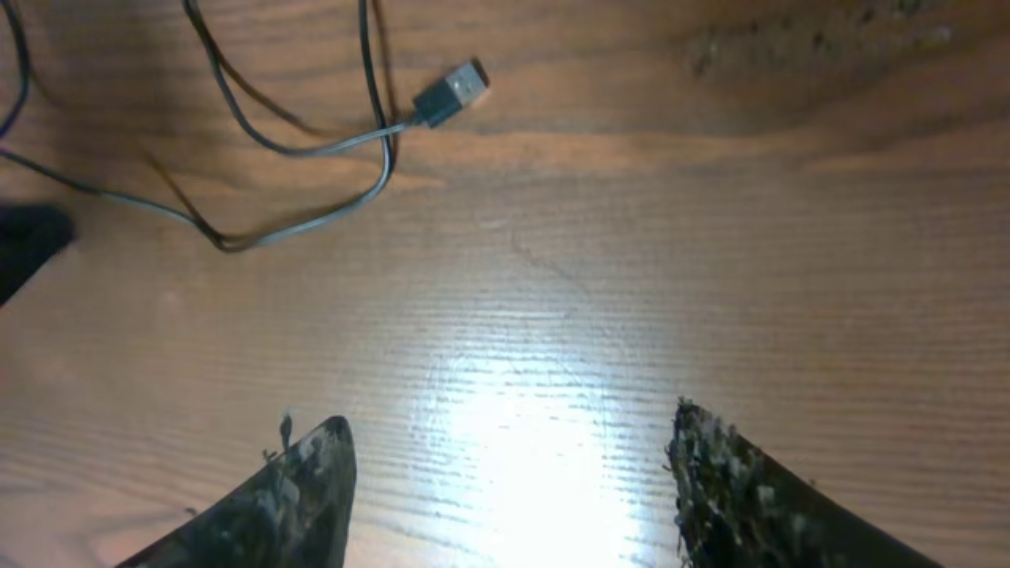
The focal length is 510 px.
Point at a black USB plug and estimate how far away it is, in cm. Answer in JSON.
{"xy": [444, 100], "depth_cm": 21.2}
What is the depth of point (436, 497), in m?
0.250
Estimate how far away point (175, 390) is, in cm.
28.3
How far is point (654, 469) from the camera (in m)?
0.218
